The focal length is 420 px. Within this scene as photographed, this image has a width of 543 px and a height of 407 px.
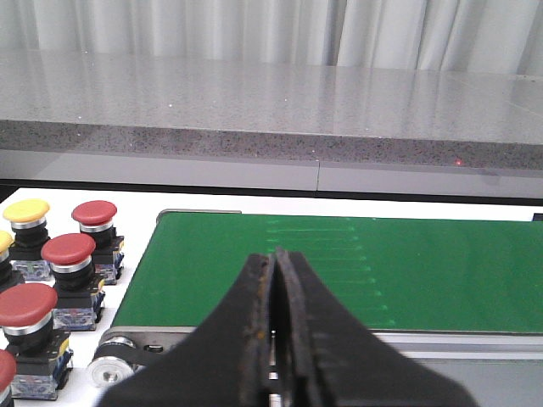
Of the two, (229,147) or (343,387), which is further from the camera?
(229,147)

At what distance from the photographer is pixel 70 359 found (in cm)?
31.6

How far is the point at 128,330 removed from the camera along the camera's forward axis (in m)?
0.262

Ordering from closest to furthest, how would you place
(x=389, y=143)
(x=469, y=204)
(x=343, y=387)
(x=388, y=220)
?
(x=343, y=387), (x=388, y=220), (x=389, y=143), (x=469, y=204)

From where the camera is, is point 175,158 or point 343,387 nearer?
point 343,387

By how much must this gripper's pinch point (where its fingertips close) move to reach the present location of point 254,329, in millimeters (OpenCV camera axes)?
(-3, -8, -43)

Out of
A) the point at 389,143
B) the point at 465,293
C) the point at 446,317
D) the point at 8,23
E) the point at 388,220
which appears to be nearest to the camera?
the point at 446,317

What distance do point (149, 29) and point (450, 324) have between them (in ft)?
3.201

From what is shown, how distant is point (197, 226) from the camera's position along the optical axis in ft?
1.253

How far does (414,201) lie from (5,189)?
58.1 cm

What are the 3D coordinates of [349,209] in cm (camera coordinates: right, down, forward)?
(10.7, 3.3, 57.9)

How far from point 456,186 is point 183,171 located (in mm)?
390

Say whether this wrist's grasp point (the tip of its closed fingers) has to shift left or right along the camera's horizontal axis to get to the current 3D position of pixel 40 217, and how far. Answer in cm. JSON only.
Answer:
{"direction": "left", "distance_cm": 21.2}

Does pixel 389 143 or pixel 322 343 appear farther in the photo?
pixel 389 143

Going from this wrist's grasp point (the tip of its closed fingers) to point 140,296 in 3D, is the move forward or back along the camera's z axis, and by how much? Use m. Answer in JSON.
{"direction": "forward", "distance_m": 0.176}

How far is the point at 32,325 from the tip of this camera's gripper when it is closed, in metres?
0.222

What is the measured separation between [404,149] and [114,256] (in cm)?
39.0

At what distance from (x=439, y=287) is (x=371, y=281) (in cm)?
5.0

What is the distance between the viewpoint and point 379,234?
1.267ft

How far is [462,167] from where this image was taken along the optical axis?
0.585 metres

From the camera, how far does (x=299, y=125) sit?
0.600 metres

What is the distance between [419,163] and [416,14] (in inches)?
25.07

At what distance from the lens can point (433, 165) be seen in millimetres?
582

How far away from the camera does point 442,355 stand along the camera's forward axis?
28.1cm

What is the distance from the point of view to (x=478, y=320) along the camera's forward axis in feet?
0.943

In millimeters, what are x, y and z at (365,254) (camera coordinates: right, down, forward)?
(79, 58, 354)

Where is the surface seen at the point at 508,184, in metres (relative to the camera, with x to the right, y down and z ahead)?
(0.335, -0.003, 0.599)
